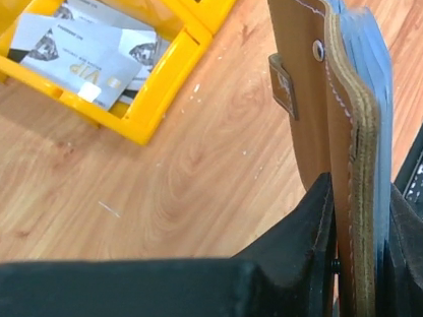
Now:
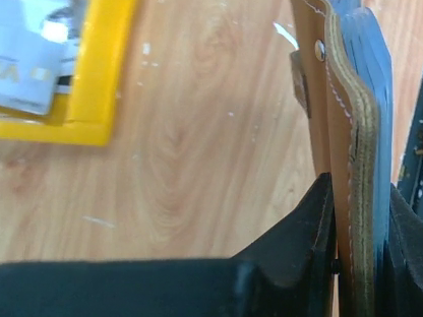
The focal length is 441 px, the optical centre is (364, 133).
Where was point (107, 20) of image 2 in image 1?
[180, 57]
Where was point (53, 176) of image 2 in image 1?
[88, 162]
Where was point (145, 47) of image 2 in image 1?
[197, 86]
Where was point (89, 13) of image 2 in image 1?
[168, 50]
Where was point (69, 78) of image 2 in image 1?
[133, 92]
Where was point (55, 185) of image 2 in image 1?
[86, 170]
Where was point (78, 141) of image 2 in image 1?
[126, 134]
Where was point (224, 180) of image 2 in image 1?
[222, 203]
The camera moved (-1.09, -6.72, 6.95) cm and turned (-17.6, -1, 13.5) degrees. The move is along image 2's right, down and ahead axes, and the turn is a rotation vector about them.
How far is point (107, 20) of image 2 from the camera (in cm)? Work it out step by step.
Match in image 1: (180, 57)
Lens distortion: small
Without the rotation = (180, 57) rotated by (17.6, 1, -13.5) degrees = (142, -42)
Disparity in y = -42 - 20 = -62 px
Pixels from centre = -42 - 133 = -175 px
Depth = (focal length * move down - pixels from centre * move ahead) / disparity = (441 * (-6.72) - (-175) * 6.95) / (-62) = (-2963.52 - (-1216.25)) / (-62) = -1747.27 / (-62) = 28.2 cm
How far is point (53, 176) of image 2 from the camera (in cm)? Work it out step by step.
Match in image 1: (88, 162)
Lens distortion: too large to triangulate
Estimated depth ≈ 31.5 cm
